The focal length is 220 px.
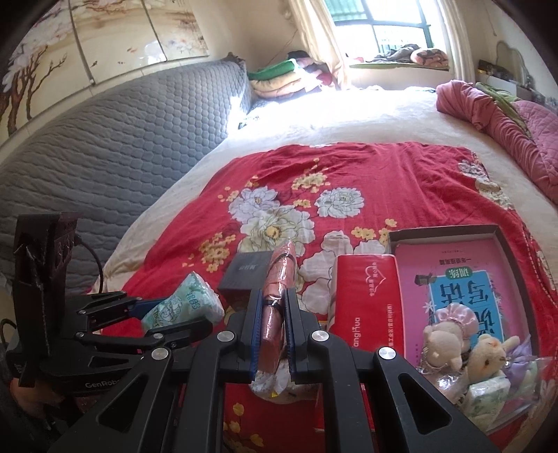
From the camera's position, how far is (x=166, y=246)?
1.608 feet

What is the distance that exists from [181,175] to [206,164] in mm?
137

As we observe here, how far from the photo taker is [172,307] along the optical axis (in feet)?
0.506

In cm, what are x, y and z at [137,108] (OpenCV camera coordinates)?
(-60.8, -57.6, 67.5)

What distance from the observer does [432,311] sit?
0.702 feet

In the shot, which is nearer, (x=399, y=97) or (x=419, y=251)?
(x=419, y=251)

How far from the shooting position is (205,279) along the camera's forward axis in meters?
0.385

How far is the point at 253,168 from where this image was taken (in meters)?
0.653

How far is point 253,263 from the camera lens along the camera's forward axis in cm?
30.1

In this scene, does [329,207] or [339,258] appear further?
[329,207]

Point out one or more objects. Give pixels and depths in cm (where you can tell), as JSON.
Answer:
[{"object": "pink plastic-wrapped roll", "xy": [275, 299], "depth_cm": 11.6}, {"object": "grey quilted headboard", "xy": [104, 146], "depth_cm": 56.2}, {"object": "red tissue pack", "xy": [366, 303], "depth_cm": 18.1}, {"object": "open box", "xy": [502, 237]}]

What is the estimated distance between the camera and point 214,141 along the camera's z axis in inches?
44.00

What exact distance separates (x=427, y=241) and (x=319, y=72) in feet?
7.840

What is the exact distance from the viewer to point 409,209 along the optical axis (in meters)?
0.354

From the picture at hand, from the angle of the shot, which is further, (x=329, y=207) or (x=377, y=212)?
(x=329, y=207)

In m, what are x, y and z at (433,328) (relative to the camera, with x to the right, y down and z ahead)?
(0.171, 0.097, 0.171)

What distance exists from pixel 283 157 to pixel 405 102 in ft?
3.127

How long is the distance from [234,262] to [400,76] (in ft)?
9.851
